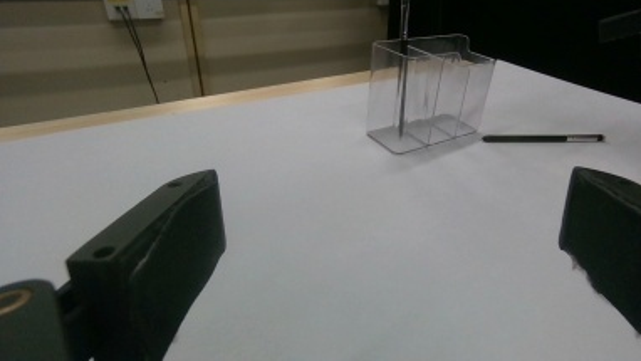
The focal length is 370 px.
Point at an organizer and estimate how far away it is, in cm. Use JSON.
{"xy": [430, 78], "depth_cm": 34.3}
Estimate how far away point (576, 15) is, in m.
1.032
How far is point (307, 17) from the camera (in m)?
1.595
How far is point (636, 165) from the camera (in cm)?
38.1
